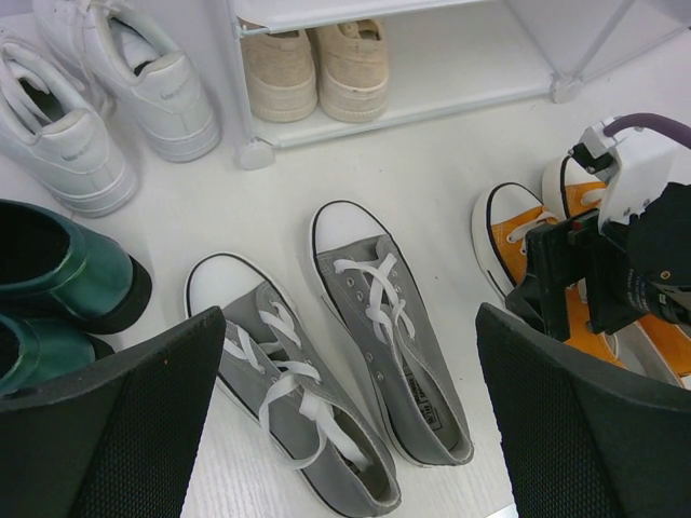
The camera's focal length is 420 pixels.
If a horizontal line swept down the image from its top edge, which would it touch first, the sneaker at (109, 40) or the green shoe at (63, 270)? -> the sneaker
If the sneaker at (109, 40) were nudged slightly to the right from the camera's view, would the sneaker at (109, 40) and the cream fabric shoe at (353, 48) end up closer together or further apart? -> closer together
Were the sneaker at (109, 40) and the cream fabric shoe at (353, 48) swapped, would the camera then see the cream fabric shoe at (353, 48) to the left or right of the sneaker at (109, 40)? -> left
